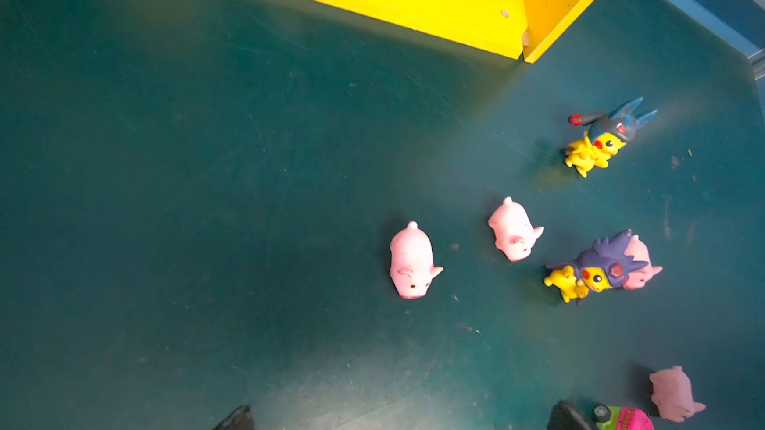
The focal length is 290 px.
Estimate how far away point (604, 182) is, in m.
0.33
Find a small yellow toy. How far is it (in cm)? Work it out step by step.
Pixel: (613, 130)
Endpoints: (586, 113), (622, 147)
Apparent size = √((622 − 586)² + (147 − 113)²) = 50 px
Actual size ≈ 4.4 cm
Depth = focal length × actual size / apparent size = 290 × 4.4 / 50 = 25.5 cm
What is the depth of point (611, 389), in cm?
27.6
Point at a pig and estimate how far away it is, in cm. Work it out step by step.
Pixel: (413, 271)
Endpoints: (390, 271), (431, 251)
Apparent size = √((431 − 390)² + (271 − 251)²) = 46 px
Actual size ≈ 3.2 cm
Depth = focal length × actual size / apparent size = 290 × 3.2 / 46 = 20.2 cm
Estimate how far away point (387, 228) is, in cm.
22.3
